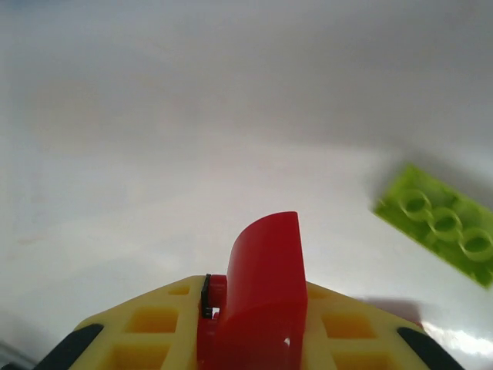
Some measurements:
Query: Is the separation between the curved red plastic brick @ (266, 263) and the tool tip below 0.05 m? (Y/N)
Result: Y
